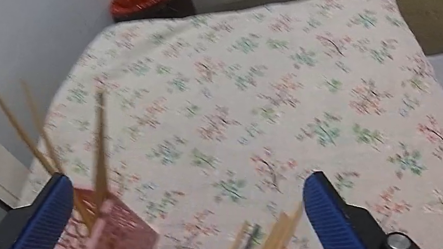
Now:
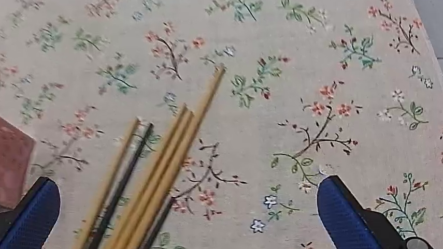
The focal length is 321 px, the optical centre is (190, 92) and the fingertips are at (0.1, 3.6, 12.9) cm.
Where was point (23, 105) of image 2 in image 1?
[147, 207]
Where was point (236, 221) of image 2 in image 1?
out of view
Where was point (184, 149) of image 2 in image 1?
[282, 243]
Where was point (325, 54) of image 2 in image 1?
[385, 167]
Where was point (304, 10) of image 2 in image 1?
[370, 133]
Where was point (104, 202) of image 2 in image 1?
out of view
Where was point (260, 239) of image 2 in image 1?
out of view
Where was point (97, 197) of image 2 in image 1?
out of view
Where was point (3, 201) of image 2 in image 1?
out of view
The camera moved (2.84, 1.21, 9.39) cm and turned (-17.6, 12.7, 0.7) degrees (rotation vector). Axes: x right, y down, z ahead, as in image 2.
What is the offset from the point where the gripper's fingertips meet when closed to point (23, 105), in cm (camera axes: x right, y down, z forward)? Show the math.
Match in image 1: (147, 207)
Lens distortion: too large to triangulate
Estimated depth ≈ 28.6 cm
Right of the camera ≈ -16.5 cm
Down from the camera ≈ 1.3 cm
From the fingertips = (right, down, depth) − fingertips = (-16.5, 1.3, 28.6) − (0.1, 3.6, 12.9) = (-16.6, -2.3, 15.7) cm
Between the fingers? no
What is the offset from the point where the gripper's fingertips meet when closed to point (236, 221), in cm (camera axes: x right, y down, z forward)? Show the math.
Match in image 1: out of view, so can't triangulate
Estimated depth ≈ 19.7 cm
Right of the camera ≈ 3.0 cm
Down from the camera ≈ 8.5 cm
From the fingertips = (right, down, depth) − fingertips = (3.0, 8.5, 19.7) − (0.1, 3.6, 12.9) = (2.9, 4.9, 6.8) cm
Between the fingers? no
